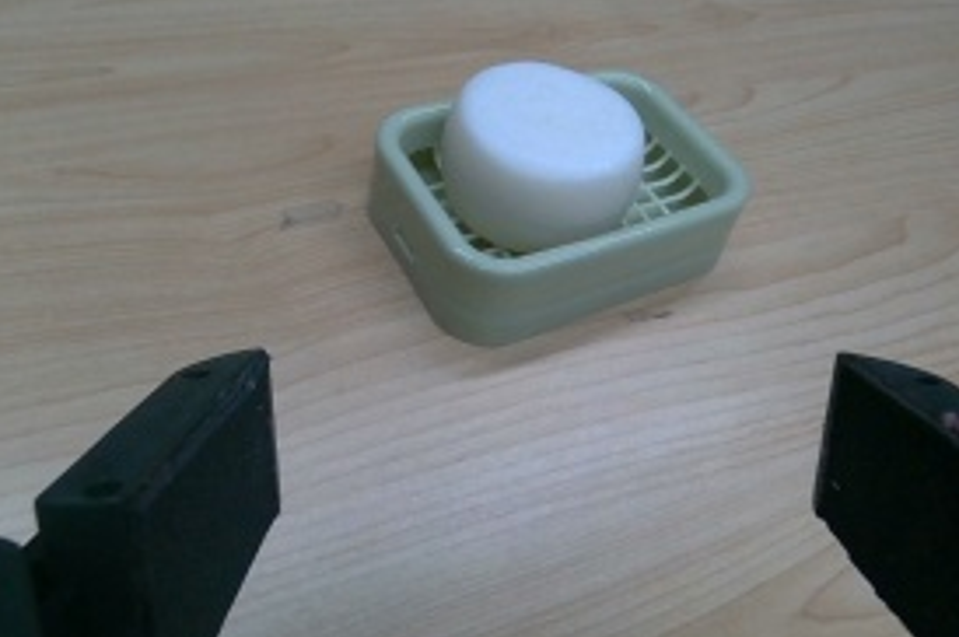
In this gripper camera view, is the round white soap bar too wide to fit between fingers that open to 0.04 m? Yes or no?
yes
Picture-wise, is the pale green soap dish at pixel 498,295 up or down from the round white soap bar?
down
